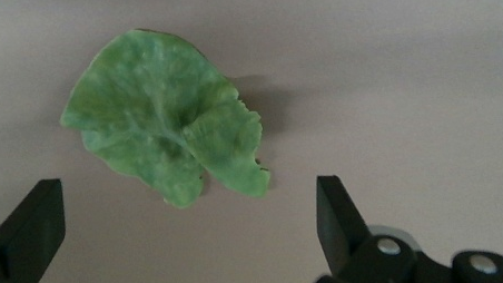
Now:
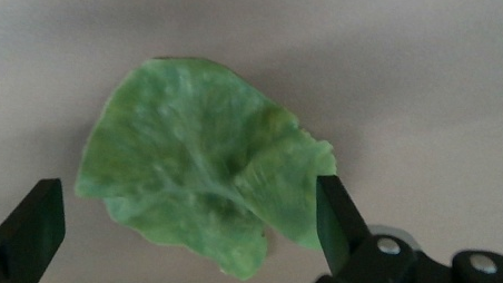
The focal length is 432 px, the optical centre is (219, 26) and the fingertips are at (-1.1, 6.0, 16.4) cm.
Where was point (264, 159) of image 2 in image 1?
[207, 118]
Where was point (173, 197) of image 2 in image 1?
[135, 137]
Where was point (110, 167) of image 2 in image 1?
[90, 107]
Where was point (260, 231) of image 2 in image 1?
[199, 174]
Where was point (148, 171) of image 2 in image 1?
[119, 114]
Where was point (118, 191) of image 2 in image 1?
[94, 126]
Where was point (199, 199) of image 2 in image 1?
[155, 141]
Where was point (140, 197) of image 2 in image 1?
[110, 134]
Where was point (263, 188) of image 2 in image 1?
[202, 139]
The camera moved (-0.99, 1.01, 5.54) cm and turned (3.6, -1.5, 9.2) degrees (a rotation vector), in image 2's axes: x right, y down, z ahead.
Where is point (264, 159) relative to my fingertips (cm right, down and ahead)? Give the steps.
Match in image 1: (207, 118)
Lens distortion: small
Corrected for the turn = (207, 118) rotated by (-3.6, 1.5, -9.2) degrees = (235, 147)
Shift in x = 235 - 264 = -29 px
Pixels from centre = 235 - 219 = 16 px
Depth = (focal length * move right - pixels from centre * move ahead) / shift = (432 * (-0.99) - 16 * 5.54) / (-29) = (-427.68 - 88.64) / (-29) = -516.32 / (-29) = 17.8 cm
Right of the camera = (x - centre x) * depth / focal length = (264 - 219) * 17.8 / 432 = 1.9 cm
Down from the camera = (y - centre y) * depth / focal length = (159 - 26) * 17.8 / 432 = 5.5 cm
From the fingertips = (right, down, depth) - fingertips = (1.9, 5.5, 17.8) - (-1.1, 6.0, 16.4) = (3.0, -0.5, 1.4) cm
Between the fingers? maybe
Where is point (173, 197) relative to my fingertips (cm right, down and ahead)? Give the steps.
Match in image 1: (135, 137)
Lens distortion: small
Corrected for the turn = (135, 137) rotated by (-3.6, 1.5, -9.2) degrees = (166, 177)
Shift in y = 177 - 197 = -20 px
Pixels from centre = 177 - 26 = 151 px
Depth = (focal length * move down - pixels from centre * move ahead) / shift = (432 * 1.01 - 151 * 5.54) / (-20) = (436.32 - 836.54) / (-20) = -400.22 / (-20) = 20.0 cm
Right of the camera = (x - centre x) * depth / focal length = (173 - 219) * 20.0 / 432 = -2.1 cm
Down from the camera = (y - centre y) * depth / focal length = (197 - 26) * 20.0 / 432 = 7.9 cm
From the fingertips = (right, down, depth) - fingertips = (-2.1, 7.9, 20.0) - (-1.1, 6.0, 16.4) = (-1.0, 1.9, 3.6) cm
Between the fingers? no
